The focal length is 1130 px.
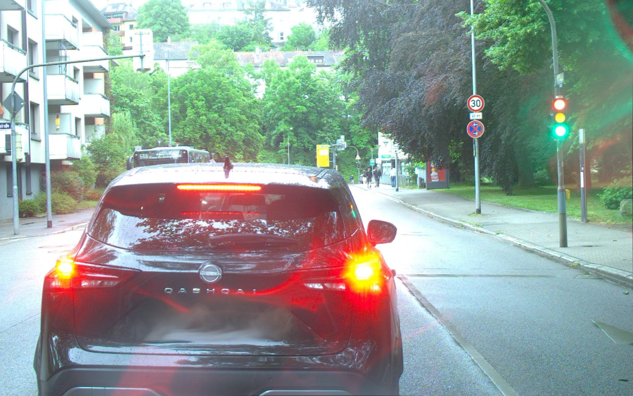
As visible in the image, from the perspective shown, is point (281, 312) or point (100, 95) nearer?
point (281, 312)

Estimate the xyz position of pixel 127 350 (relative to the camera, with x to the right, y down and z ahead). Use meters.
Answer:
(-0.85, 0.71, 5.14)

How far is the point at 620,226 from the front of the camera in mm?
28780

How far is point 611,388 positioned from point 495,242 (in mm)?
17479

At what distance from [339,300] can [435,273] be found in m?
13.3

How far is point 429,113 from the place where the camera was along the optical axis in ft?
178

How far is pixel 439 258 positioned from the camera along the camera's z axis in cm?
2121

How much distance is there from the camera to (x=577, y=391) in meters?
8.28

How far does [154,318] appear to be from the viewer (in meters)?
5.14

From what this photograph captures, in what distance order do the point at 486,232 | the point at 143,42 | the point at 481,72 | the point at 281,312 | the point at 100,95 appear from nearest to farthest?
the point at 281,312, the point at 486,232, the point at 143,42, the point at 481,72, the point at 100,95

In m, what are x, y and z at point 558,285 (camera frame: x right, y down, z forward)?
(3.55, 1.32, 16.39)

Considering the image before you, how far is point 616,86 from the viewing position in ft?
114

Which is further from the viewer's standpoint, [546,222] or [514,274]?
[546,222]

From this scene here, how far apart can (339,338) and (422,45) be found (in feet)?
147

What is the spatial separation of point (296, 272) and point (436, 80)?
165 ft

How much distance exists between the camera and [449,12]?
54560 mm

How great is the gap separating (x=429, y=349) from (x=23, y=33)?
39.8 m

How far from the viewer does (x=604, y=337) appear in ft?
36.4

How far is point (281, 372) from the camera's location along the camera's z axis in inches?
200

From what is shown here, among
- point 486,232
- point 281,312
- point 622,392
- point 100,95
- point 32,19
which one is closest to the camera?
point 281,312

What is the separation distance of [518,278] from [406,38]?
134 feet

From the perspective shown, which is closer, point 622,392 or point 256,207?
point 256,207

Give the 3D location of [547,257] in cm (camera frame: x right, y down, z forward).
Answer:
(454, 123, 2199)
